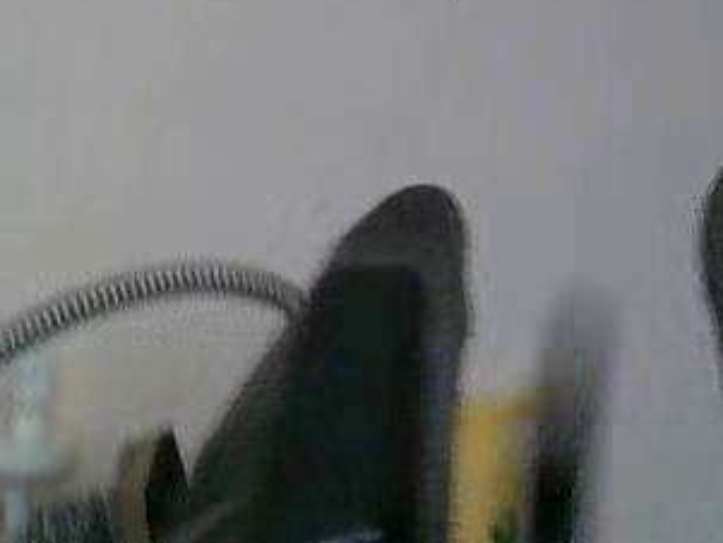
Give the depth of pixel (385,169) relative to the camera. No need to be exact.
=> The camera is 60cm from pixel (385,169).
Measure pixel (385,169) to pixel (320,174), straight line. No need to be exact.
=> Around 4cm, point to point.
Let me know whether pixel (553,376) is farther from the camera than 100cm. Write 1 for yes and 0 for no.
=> 0
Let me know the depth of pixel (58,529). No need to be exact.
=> It's roughly 58cm from the lens.
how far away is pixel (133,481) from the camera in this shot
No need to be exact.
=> It's 56cm away.
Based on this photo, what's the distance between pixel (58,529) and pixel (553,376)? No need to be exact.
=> Close to 29cm.
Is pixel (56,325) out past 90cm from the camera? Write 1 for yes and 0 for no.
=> 0
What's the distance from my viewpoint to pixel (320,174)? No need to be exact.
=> Depth: 62cm.
